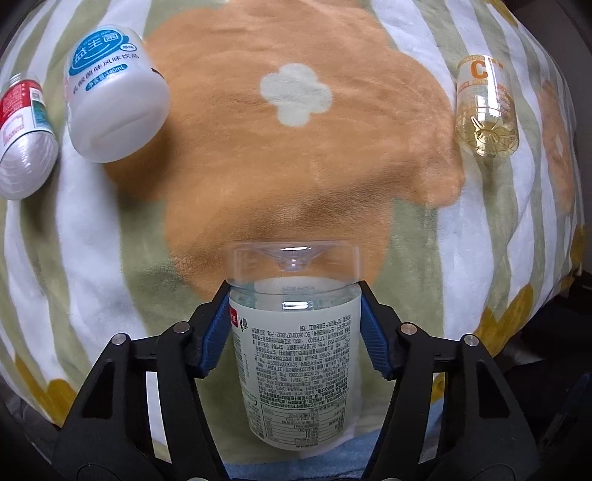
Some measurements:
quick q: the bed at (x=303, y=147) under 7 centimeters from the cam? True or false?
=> False
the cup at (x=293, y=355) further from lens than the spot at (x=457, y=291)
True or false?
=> False
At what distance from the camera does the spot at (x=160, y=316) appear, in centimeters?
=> Looks like 11.4 centimeters.
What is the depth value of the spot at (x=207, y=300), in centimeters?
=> 12.2 centimeters or so.
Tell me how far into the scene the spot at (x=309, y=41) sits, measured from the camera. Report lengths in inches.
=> It's roughly 4.9 inches from the lens.
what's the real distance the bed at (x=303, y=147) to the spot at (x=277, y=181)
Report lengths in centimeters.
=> roughly 2.6 centimeters
